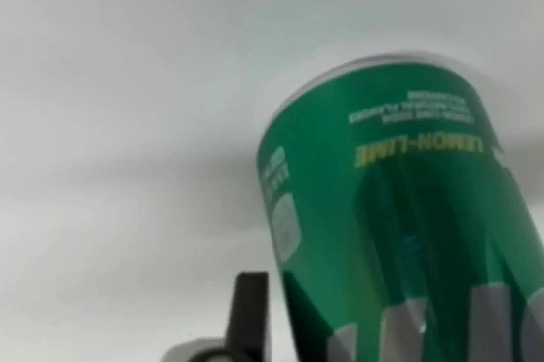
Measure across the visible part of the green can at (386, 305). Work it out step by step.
Actual size ≈ 5.5 cm
Edge pixels: (295, 342), (543, 244)
Apparent size = sqrt((543 - 295)^2 + (342 - 244)^2) = 267 px
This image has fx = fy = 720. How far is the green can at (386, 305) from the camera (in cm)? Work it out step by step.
Depth = focal length * actual size / apparent size = 720 * 5.5 / 267 = 14.8 cm
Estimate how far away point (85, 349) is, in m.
0.26
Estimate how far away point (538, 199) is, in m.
0.23
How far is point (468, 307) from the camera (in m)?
0.13
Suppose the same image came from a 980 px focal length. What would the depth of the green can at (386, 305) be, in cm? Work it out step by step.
Depth = focal length * actual size / apparent size = 980 * 5.5 / 267 = 20.2 cm
